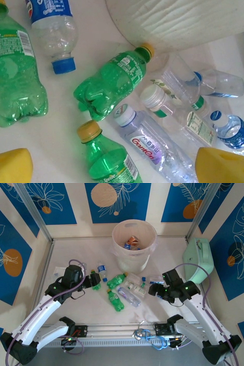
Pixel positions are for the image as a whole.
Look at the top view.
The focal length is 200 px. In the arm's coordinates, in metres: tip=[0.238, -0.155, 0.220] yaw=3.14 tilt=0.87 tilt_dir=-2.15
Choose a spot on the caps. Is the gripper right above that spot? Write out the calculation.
Caps: at (63, 65)
Going straight down, the gripper lands at: (28, 144)
Error right in the image ≈ 0.031 m
Error up in the image ≈ 0.100 m
Image right, in the arm's axes = (cos(yaw), sin(yaw)) = (cos(3.14), sin(3.14)) = (-1.000, 0.002)
Image up, in the arm's axes = (-sin(yaw), cos(yaw)) = (-0.002, -1.000)
Move = error right × image right + error up × image up = 0.031 × (-1.000, 0.002) + 0.100 × (-0.002, -1.000) = (-0.031, -0.100) m
Goal = tip + move = (0.238, -0.155) + (-0.031, -0.100) = (0.207, -0.255) m
Distance to move = √((-0.031)² + (-0.100)²) = 0.105 m
Lined up (within 0.02 m)? 0.105 ≥ 0.02, so no
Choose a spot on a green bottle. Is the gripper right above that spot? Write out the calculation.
Green bottle: at (9, 80)
Going straight down, the gripper lands at: (28, 144)
Error right in the image ≈ -0.035 m
Error up in the image ≈ 0.066 m
Image right, in the arm's axes = (cos(yaw), sin(yaw)) = (cos(3.14), sin(3.14)) = (-1.000, 0.002)
Image up, in the arm's axes = (-sin(yaw), cos(yaw)) = (-0.002, -1.000)
Move = error right × image right + error up × image up = -0.035 × (-1.000, 0.002) + 0.066 × (-0.002, -1.000) = (0.035, -0.066) m
Goal = tip + move = (0.238, -0.155) + (0.035, -0.066) = (0.273, -0.221) m
Distance to move = √(0.035² + (-0.066)²) = 0.075 m
Lined up (within 0.02 m)? 0.075 ≥ 0.02, so no
